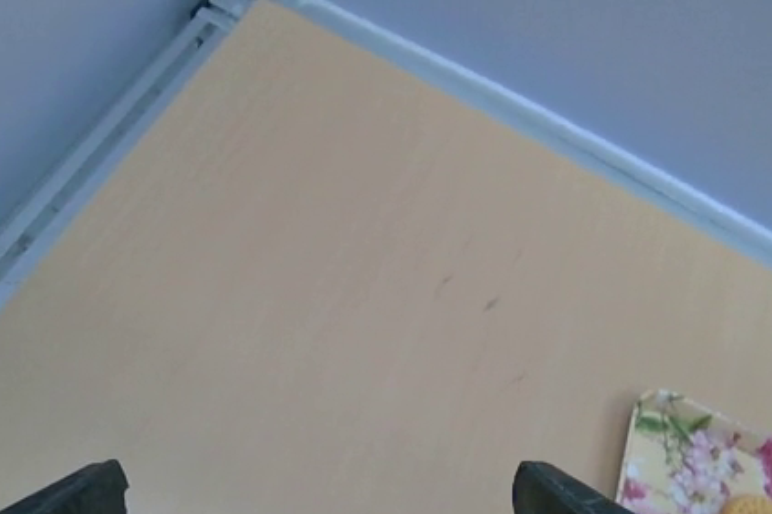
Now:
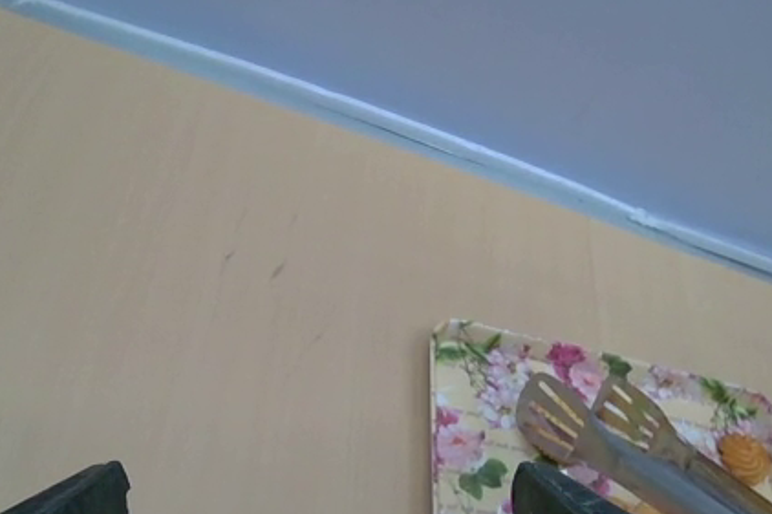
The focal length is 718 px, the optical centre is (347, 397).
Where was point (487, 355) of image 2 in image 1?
[690, 435]
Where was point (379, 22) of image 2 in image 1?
[651, 67]
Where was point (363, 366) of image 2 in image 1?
[556, 418]
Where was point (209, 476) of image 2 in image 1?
[384, 493]
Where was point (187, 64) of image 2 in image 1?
[444, 82]
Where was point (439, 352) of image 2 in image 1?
[640, 420]
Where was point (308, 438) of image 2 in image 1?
[487, 478]
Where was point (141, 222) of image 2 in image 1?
[371, 231]
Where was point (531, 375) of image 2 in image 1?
[735, 467]
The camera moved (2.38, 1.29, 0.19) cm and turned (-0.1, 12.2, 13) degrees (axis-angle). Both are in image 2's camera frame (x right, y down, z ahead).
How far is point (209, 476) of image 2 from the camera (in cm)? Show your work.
Same point in image 1: (384, 493)
Lens distortion: small
Without the rotation = (384, 493) rotated by (0.1, -12.2, -13) degrees = (252, 499)
Disparity in x = 252 - 209 = 43 px
Pixels from centre = 252 - 347 = -95 px
Depth = (focal length * move right - pixels from centre * move ahead) / disparity = (718 * 2.38 - (-95) * 0.19) / 43 = (1708.84 - (-18.05)) / 43 = 1726.89 / 43 = 40.2 cm
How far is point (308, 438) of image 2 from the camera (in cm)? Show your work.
Same point in image 1: (487, 478)
Lens distortion: small
Without the rotation = (487, 478) rotated by (0.1, -12.2, -13) degrees = (348, 459)
Disparity in x = 348 - 308 = 40 px
Pixels from centre = 348 - 347 = 1 px
Depth = (focal length * move right - pixels from centre * move ahead) / disparity = (718 * 2.38 - 1 * 0.19) / 40 = (1708.84 - 0.19) / 40 = 1708.65 / 40 = 42.7 cm
